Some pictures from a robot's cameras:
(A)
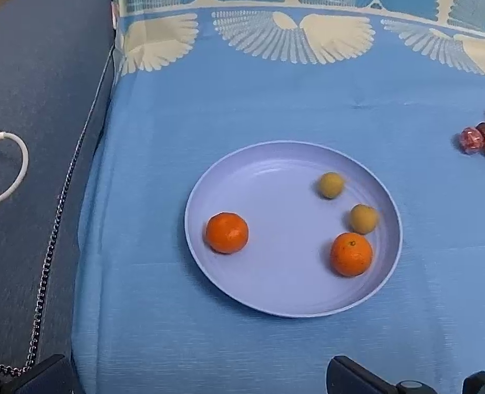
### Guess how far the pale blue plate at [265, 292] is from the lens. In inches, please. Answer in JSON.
{"answer_in": 12.8}

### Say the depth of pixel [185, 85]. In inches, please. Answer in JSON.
{"answer_in": 21.3}

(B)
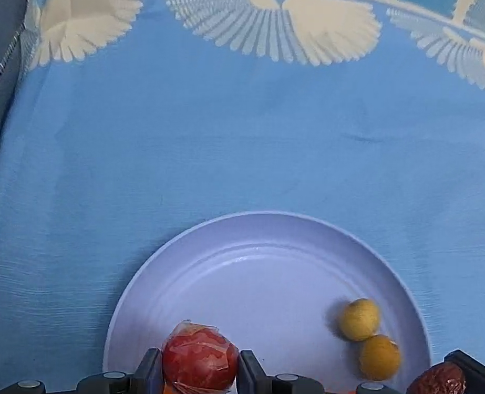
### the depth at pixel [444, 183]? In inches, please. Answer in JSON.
{"answer_in": 13.1}

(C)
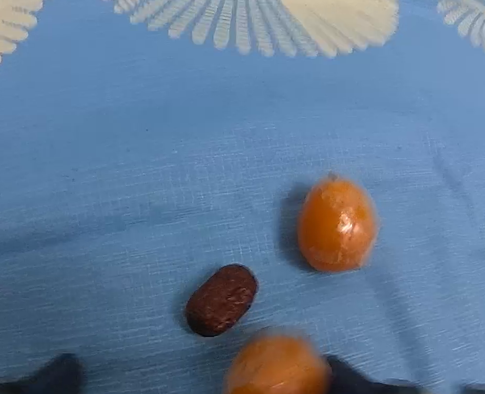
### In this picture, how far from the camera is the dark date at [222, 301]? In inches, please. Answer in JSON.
{"answer_in": 5.7}

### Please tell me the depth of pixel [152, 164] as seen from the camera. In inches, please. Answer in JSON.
{"answer_in": 7.4}

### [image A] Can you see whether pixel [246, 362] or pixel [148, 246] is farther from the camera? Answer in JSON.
{"answer": "pixel [148, 246]"}

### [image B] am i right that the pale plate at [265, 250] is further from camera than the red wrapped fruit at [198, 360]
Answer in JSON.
{"answer": true}

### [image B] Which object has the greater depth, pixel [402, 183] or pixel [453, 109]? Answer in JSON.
{"answer": "pixel [453, 109]"}

